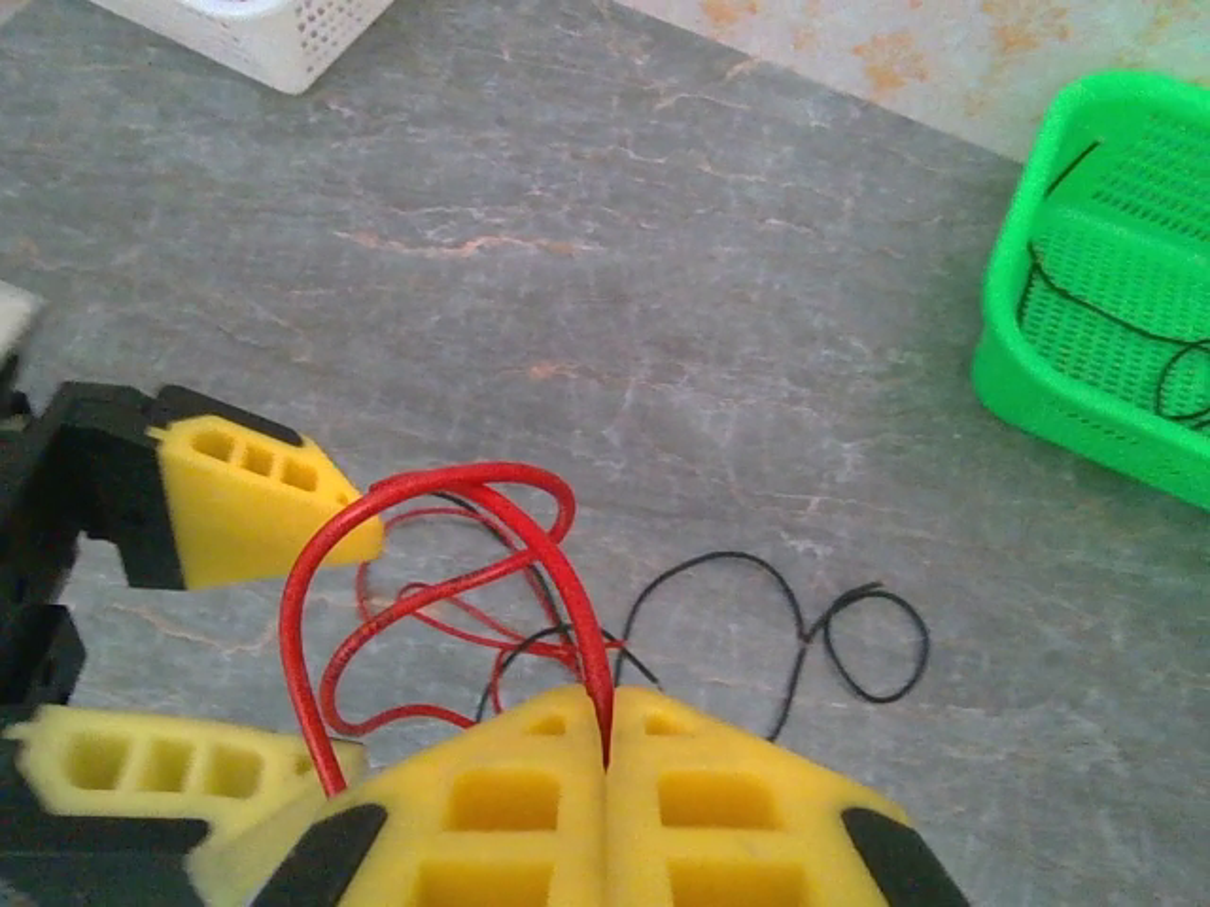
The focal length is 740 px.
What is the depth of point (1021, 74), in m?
0.525
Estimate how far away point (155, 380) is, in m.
0.479
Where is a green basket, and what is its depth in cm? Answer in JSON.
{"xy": [1093, 348], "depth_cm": 50.5}
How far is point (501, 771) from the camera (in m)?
0.071
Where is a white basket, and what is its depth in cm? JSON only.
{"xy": [278, 42], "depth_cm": 50.7}
